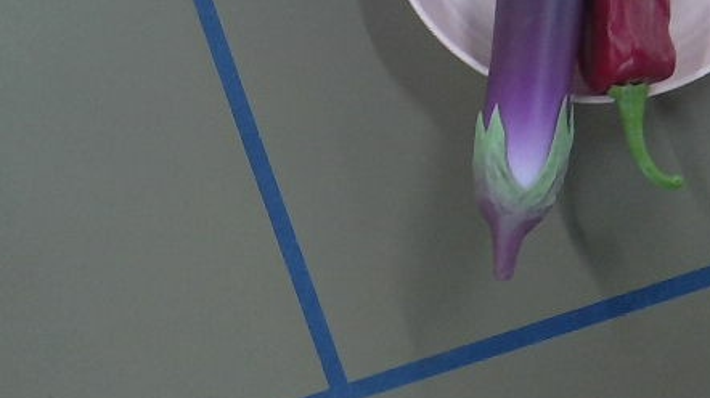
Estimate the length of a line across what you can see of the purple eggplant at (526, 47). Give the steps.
True size ≈ 3.6 cm
Endpoints: (492, 45), (577, 51)
Size in pixels = √((577 − 492)² + (51 − 45)²) = 85 px
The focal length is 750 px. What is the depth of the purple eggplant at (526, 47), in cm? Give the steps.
Distance from the camera = focal length × true size / size in pixels = 750 × 3.6 / 85 = 31.8 cm
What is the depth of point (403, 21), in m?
0.386
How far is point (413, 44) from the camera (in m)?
0.385
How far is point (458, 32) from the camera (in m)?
0.367
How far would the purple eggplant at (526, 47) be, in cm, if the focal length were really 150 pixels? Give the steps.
Distance from the camera = focal length × true size / size in pixels = 150 × 3.6 / 85 = 6.4 cm
